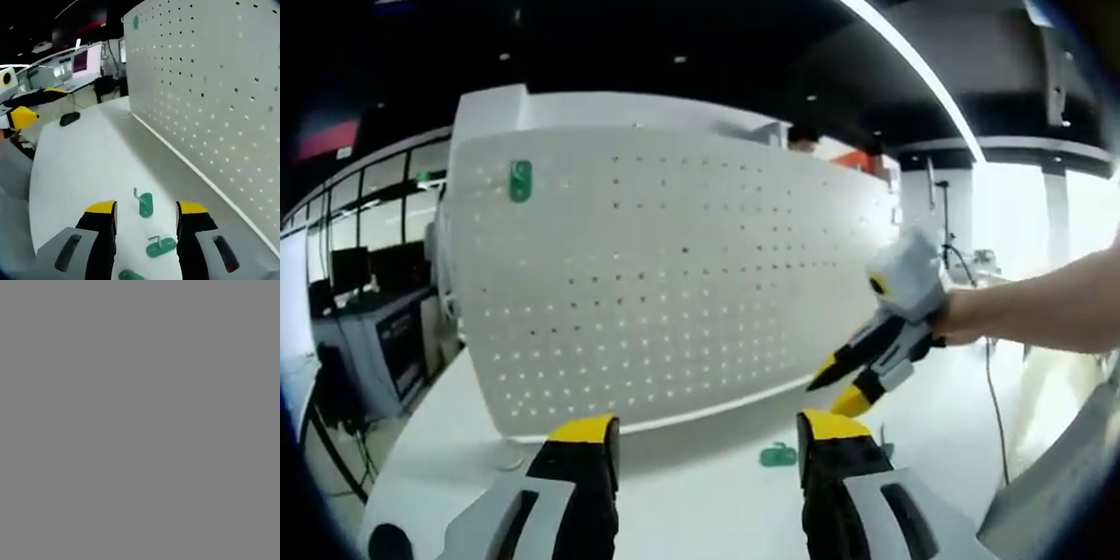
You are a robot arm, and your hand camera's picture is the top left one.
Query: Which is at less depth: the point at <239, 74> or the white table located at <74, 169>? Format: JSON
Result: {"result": "point at <239, 74>"}
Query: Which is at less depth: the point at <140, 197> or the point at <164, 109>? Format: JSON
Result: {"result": "point at <140, 197>"}
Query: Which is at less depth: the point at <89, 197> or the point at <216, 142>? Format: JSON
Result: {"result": "point at <216, 142>"}
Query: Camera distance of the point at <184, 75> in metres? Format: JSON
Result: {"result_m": 0.177}
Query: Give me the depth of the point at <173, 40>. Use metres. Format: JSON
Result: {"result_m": 0.157}
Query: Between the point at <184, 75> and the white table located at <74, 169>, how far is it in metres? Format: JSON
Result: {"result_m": 0.302}
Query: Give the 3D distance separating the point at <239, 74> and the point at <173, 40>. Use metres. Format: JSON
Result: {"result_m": 0.129}
